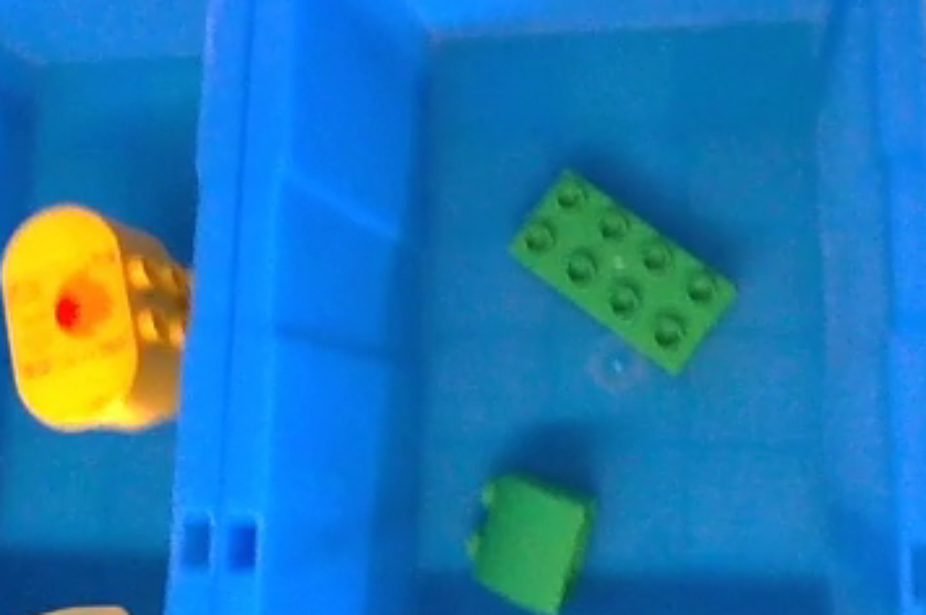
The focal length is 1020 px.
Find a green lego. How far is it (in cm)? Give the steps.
Position in the image: (585, 246)
Edges: (536, 212), (709, 333)
Size in pixels = √((709 − 536)² + (333 − 212)²) = 211 px
Actual size ≈ 6.3 cm
Distance = focal length × actual size / size in pixels = 1020 × 6.3 / 211 = 30.5 cm
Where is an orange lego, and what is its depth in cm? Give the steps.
Position in the image: (92, 287)
Edges: (95, 212), (95, 428)
Size in pixels = 428 − 212 = 216 px
Actual size ≈ 6.1 cm
Distance = focal length × actual size / size in pixels = 1020 × 6.1 / 216 = 28.8 cm
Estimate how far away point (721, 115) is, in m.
0.326
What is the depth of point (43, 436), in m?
0.351
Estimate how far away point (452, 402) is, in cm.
32.6
